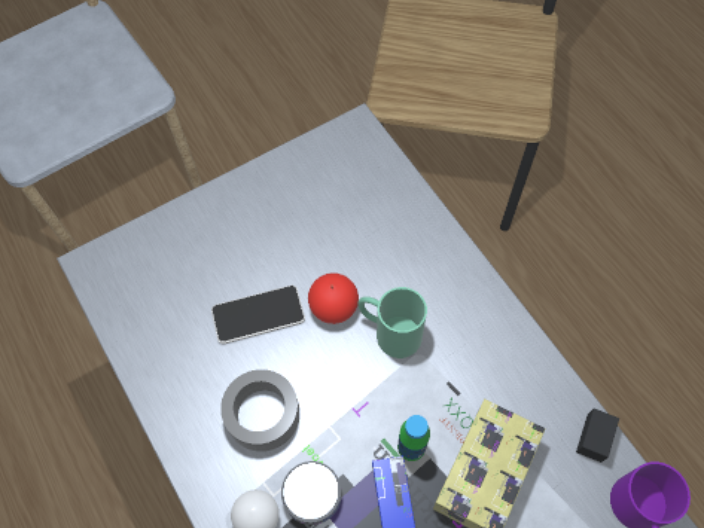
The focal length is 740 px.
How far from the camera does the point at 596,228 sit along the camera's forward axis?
2153mm

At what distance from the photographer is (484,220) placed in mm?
2171

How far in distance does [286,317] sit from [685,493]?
63.4 centimetres

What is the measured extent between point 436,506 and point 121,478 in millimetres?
1100

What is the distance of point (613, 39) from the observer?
2474mm

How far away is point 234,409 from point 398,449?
250 millimetres

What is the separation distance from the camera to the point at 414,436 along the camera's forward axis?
38.67 inches

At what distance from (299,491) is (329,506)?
1.85 inches

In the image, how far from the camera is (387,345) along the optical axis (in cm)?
113.4

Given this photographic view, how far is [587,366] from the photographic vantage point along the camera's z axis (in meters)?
1.964

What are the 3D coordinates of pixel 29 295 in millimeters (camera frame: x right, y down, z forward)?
(-901, 88, 2090)

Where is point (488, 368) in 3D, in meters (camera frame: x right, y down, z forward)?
(0.215, 0.164, 1.157)

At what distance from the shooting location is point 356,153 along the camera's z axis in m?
1.344

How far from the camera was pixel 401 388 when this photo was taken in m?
1.142

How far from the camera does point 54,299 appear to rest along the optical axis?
2.082 metres

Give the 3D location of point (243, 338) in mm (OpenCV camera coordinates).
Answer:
(-173, 119, 1182)
